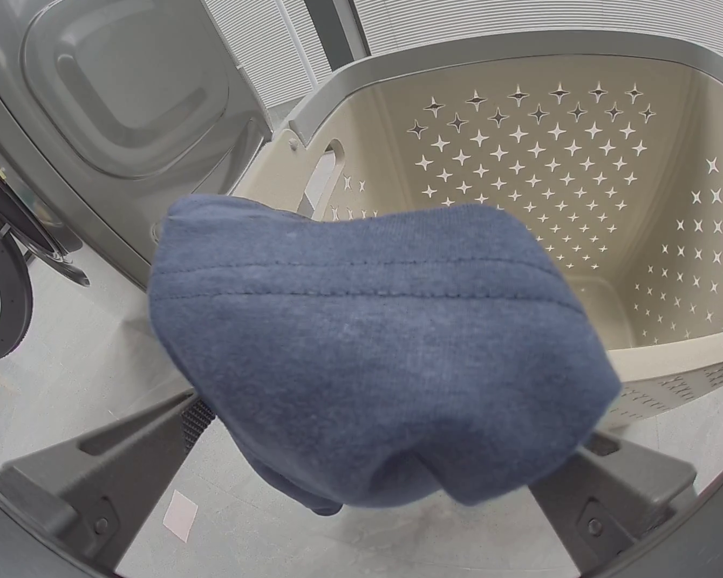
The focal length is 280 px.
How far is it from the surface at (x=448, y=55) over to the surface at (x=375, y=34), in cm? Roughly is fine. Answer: 63cm
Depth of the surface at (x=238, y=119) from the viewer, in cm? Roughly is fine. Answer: 38cm
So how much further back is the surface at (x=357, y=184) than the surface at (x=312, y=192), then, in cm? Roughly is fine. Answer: 5cm
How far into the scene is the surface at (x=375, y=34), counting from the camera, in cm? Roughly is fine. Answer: 57cm
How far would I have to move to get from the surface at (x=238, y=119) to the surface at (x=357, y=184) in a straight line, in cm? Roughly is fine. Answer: 30cm
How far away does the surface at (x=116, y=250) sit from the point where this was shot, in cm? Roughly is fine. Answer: 24cm
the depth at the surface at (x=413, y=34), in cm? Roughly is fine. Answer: 56cm
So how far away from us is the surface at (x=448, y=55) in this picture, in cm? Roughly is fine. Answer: 18cm
